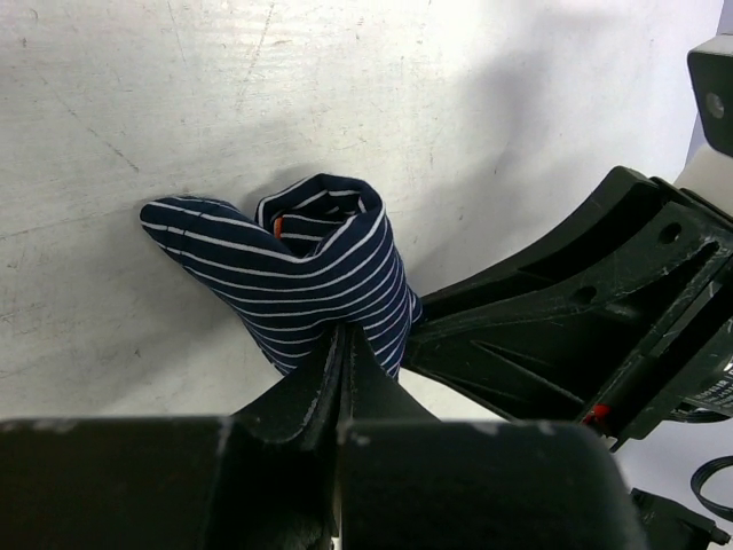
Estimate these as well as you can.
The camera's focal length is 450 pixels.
The real-world distance between the surface at <238, 320> and the surface at <273, 355> is approximately 2 cm.
Comparing how far the surface at <257, 329> and the surface at <641, 111> are from the camera, the farther is the surface at <641, 111>.
Judging by eye, the surface at <273, 355> is 16 cm from the camera.
In terms of distance to the camera, between the surface at <95, 33> and the surface at <238, 320> the larger belongs to the surface at <238, 320>.
Along the camera's viewing axis, the surface at <179, 392> is 16 cm out.
The surface at <257, 329> and the surface at <179, 392> sit about 4 cm from each other.
The distance from the camera to the surface at <404, 324> is 18 cm.
